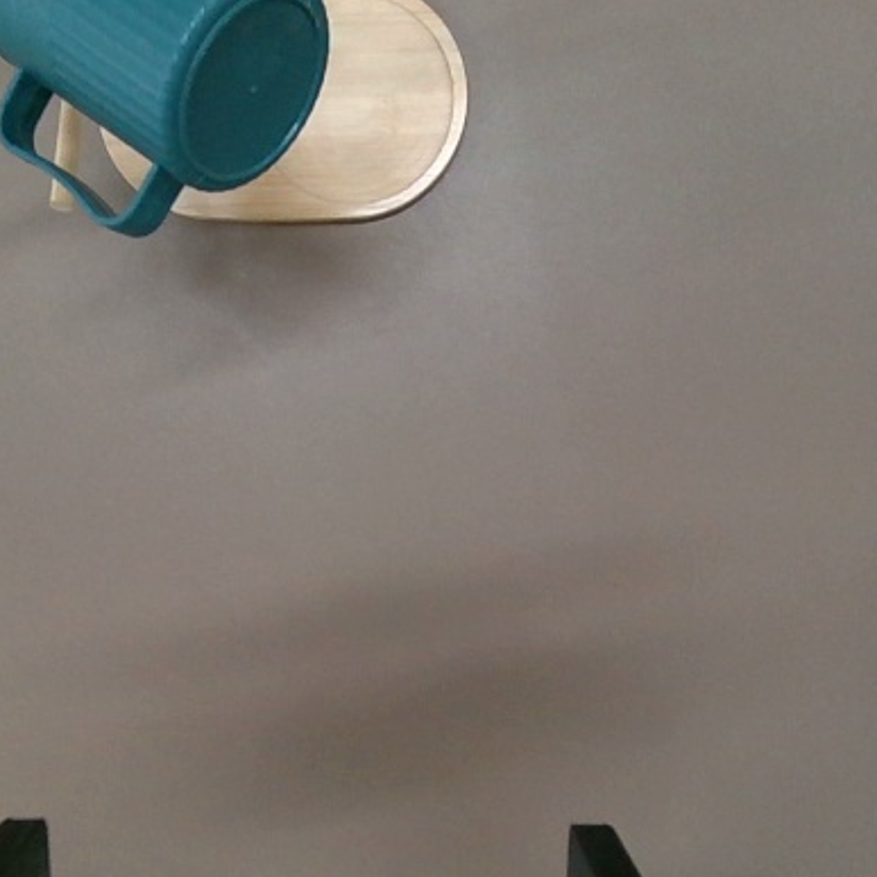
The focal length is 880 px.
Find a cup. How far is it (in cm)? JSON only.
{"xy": [191, 55], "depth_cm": 27.4}
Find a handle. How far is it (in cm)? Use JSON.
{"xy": [26, 100], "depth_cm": 32.9}
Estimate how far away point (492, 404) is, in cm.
54.7
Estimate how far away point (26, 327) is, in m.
0.55
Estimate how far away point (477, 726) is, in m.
0.58
